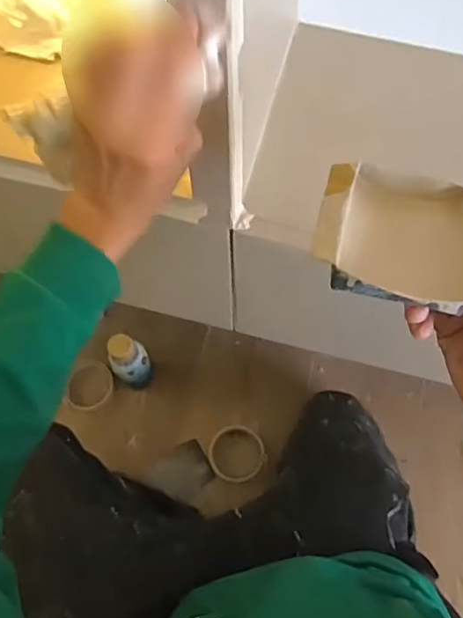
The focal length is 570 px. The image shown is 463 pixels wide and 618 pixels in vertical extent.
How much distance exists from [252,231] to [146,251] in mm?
294

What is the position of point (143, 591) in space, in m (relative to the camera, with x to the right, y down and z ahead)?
(-0.092, 0.298, 0.591)

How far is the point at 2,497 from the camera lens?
1.191 ft

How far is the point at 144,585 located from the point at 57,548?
10.3cm

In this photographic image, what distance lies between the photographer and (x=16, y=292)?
367 mm

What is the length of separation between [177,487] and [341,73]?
68.7 cm

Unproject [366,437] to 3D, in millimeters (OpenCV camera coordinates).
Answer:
(196, 188, 808)

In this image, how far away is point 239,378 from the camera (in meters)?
1.002

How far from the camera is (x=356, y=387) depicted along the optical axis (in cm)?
102.4

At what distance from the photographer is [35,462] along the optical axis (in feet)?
1.949

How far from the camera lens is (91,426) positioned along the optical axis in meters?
0.984

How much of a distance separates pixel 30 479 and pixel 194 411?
433 millimetres

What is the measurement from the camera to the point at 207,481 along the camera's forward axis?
0.954m

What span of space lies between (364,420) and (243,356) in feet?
0.833

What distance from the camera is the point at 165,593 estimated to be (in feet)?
1.968

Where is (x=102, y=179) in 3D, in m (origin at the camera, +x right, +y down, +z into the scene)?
(-0.083, -0.083, 0.370)

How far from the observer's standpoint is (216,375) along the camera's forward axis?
100.2 centimetres

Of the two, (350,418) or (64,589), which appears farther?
(350,418)

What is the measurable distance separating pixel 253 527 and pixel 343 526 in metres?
0.107
